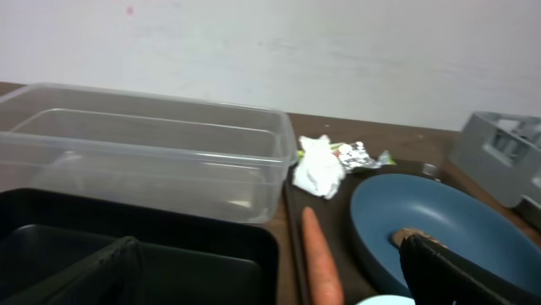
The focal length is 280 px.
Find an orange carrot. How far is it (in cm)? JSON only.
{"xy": [324, 279], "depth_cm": 24.4}
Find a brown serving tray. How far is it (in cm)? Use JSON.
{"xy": [331, 208], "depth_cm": 36.6}
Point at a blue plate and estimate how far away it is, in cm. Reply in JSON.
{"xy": [399, 202], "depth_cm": 36.8}
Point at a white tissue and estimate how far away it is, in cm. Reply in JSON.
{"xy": [319, 173], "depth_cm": 39.2}
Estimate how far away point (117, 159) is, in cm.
25.5
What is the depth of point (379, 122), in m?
0.664
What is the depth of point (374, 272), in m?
0.257
